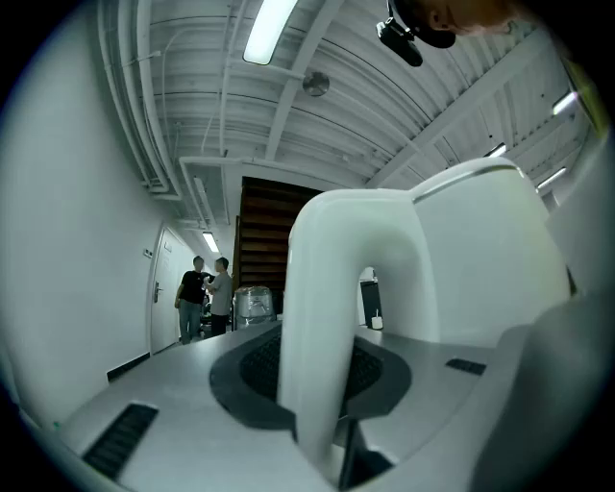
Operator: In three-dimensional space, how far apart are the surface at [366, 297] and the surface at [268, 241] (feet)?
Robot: 6.4 feet
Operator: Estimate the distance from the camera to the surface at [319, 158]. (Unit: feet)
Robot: 6.0 feet
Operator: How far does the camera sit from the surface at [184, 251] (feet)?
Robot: 9.0 feet
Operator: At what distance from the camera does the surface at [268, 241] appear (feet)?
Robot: 8.9 feet
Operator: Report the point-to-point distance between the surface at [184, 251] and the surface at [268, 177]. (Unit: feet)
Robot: 8.9 feet
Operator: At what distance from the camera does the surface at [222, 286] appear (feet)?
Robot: 6.7 feet
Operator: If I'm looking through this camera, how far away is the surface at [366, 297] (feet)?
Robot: 6.0 feet
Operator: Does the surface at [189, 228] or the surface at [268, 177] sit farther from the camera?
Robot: The surface at [189, 228]
